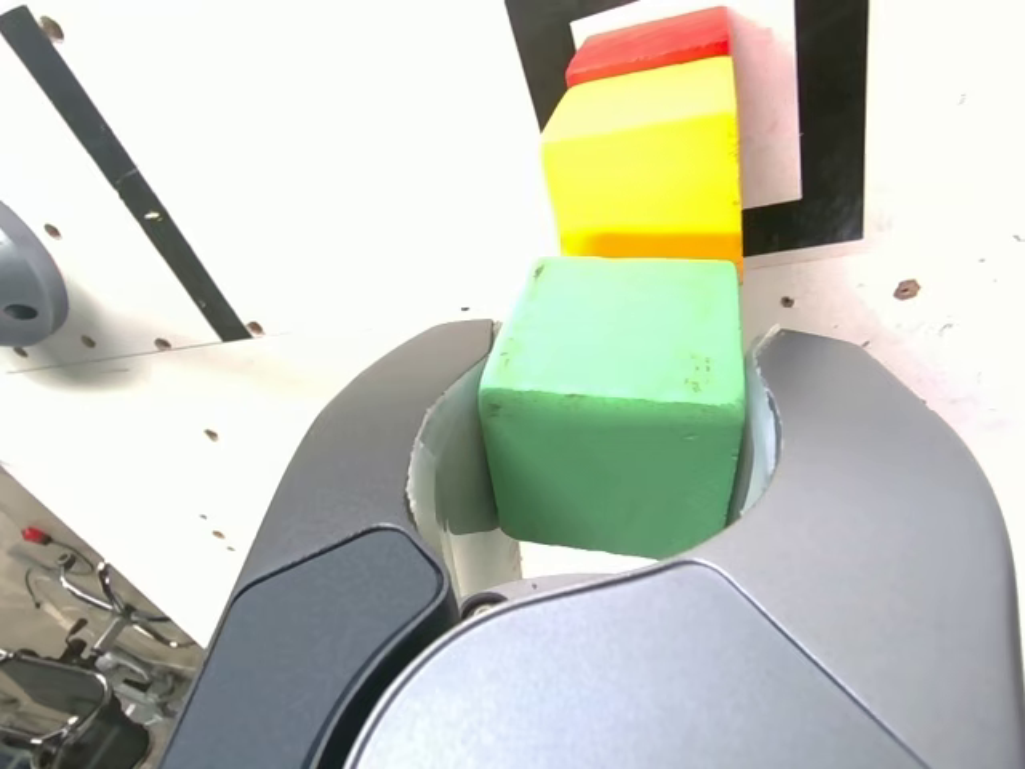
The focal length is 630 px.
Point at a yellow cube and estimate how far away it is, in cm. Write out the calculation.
Location: (646, 169)
Edges: (542, 167), (737, 158)
Apparent size = √((737 − 542)² + (167 − 158)²) = 195 px
Actual size ≈ 3.9 cm
Distance from the camera = focal length × actual size / apparent size = 630 × 3.9 / 195 = 12.6 cm
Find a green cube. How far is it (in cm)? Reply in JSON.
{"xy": [617, 401], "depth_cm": 9.2}
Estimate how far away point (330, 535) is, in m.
0.07
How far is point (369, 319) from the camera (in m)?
0.28
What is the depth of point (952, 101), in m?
0.18
